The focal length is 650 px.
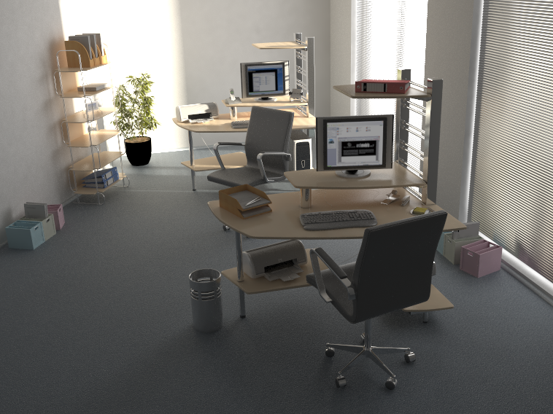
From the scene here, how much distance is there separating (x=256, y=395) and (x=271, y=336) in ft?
2.02

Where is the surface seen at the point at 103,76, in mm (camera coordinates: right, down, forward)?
(-2150, -1623, 8038)

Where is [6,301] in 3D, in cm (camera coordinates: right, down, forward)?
(-200, 70, 478)

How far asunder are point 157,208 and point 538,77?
3743mm

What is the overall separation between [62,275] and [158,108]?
144 inches

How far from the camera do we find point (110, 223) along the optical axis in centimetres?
618

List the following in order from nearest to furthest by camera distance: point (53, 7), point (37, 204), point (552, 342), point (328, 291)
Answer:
1. point (328, 291)
2. point (552, 342)
3. point (37, 204)
4. point (53, 7)

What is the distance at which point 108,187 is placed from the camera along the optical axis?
22.2 feet

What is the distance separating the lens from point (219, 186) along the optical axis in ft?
23.3

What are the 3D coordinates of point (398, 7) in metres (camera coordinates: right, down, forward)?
(1.24, -2.02, 6.53)

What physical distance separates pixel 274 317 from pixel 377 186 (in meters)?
1.14

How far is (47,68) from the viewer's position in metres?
6.28

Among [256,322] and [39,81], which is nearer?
[256,322]

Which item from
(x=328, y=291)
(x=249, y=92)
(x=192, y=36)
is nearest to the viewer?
(x=328, y=291)

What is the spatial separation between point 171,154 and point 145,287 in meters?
3.70

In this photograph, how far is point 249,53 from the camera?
27.4 feet

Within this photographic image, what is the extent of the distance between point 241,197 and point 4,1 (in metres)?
3.01

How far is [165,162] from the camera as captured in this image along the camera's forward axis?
26.4 feet

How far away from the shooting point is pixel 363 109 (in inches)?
308

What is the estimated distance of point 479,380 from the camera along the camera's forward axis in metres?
3.72

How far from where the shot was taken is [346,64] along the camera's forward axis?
8.04 m

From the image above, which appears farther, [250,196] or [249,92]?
[249,92]

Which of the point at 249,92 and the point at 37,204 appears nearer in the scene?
the point at 37,204
